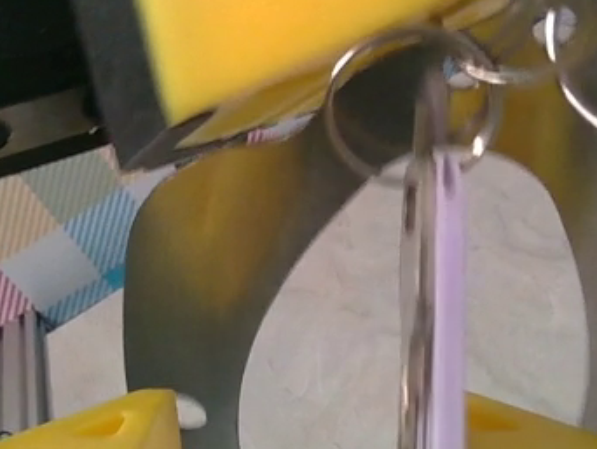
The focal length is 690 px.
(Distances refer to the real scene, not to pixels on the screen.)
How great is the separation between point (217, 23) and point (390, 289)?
1.835 ft

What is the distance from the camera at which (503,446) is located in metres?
0.075

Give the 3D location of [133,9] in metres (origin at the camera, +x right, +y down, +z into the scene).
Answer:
(-0.018, -0.024, 0.074)

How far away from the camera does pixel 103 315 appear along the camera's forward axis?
767mm

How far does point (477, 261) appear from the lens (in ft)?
1.953

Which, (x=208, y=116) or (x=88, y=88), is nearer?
(x=208, y=116)

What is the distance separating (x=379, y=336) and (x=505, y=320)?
0.337 ft

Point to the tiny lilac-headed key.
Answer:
(446, 303)

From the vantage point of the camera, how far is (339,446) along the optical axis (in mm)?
521

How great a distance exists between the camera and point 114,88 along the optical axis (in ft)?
0.302

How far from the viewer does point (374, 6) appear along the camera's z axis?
6.4 centimetres

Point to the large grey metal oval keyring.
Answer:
[180, 322]

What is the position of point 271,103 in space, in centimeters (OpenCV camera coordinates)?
(-0.3, -1.4, 7.9)

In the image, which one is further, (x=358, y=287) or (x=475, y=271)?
(x=358, y=287)

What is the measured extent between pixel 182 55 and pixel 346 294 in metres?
0.571

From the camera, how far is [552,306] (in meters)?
0.532

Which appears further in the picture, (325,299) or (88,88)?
(325,299)

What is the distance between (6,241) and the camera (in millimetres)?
780
